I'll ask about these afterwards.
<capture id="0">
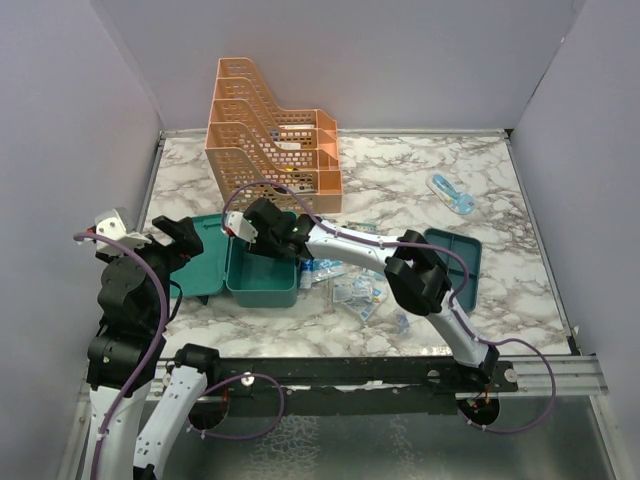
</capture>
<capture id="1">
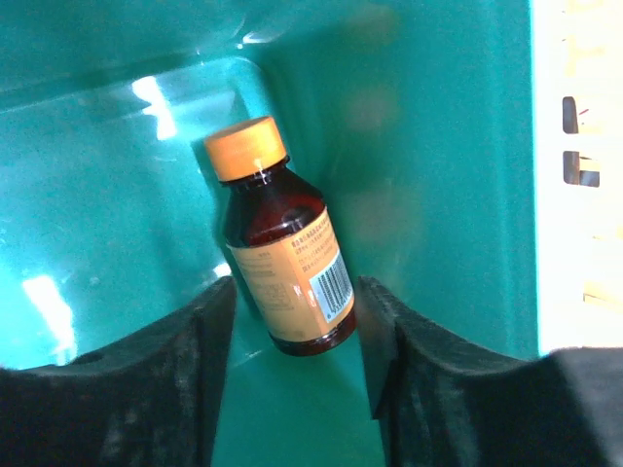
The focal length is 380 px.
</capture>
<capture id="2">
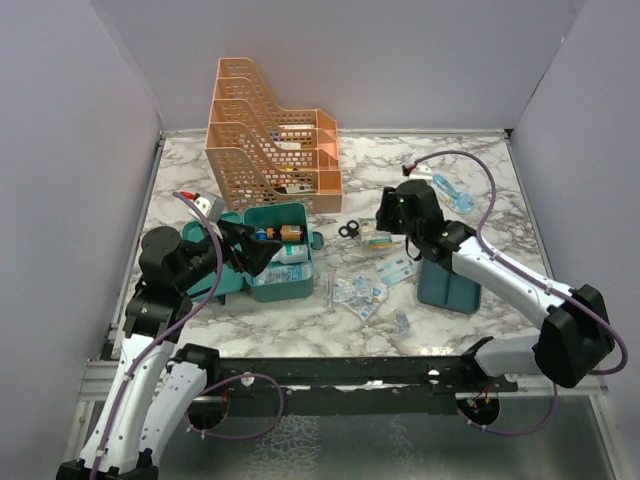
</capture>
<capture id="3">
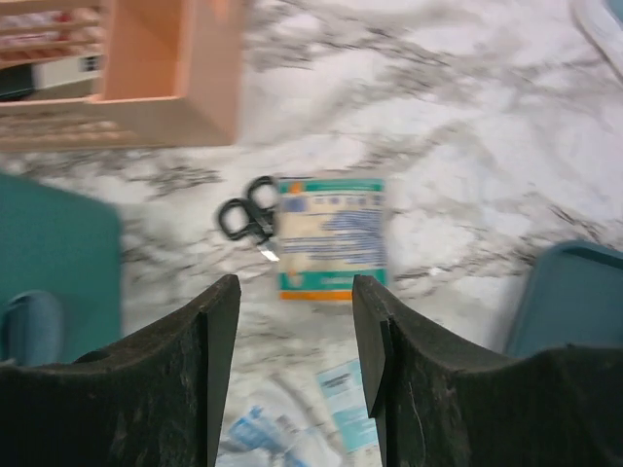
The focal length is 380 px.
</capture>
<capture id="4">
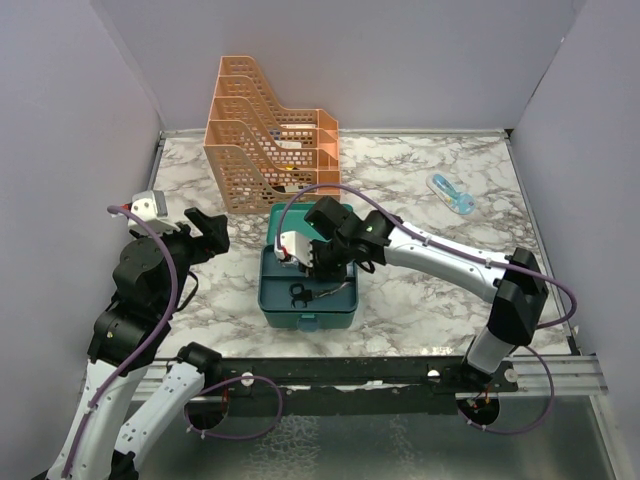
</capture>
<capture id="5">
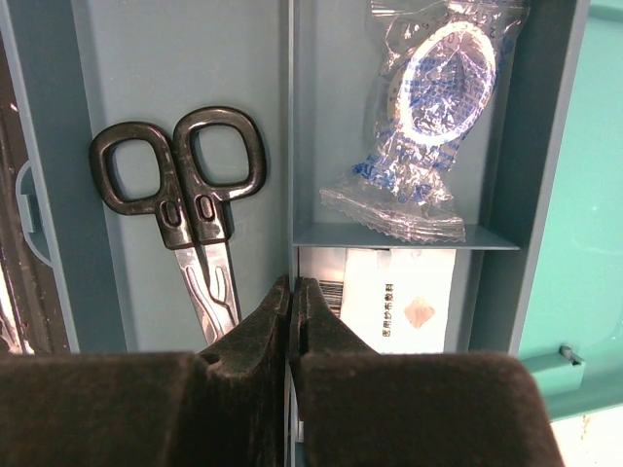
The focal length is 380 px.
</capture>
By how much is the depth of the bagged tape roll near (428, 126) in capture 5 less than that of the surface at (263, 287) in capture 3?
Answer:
16.9 centimeters
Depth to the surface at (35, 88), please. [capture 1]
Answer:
13.1 centimeters
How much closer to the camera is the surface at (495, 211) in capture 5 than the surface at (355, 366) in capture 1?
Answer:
3.8 centimeters
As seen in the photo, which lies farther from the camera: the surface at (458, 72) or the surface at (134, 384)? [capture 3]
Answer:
The surface at (458, 72)
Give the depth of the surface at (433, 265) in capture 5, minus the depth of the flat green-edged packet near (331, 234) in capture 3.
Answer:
-10.4 centimeters
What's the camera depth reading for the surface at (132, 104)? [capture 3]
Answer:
25.4 centimeters
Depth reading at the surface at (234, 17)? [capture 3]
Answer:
31.6 centimeters
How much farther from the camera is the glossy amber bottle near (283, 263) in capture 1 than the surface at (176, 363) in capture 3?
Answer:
7.0 centimeters
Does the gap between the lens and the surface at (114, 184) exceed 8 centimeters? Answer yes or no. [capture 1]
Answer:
Yes
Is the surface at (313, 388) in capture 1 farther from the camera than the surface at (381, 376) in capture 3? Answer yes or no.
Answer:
Yes
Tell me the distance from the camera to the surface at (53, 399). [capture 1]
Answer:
4.5 centimeters
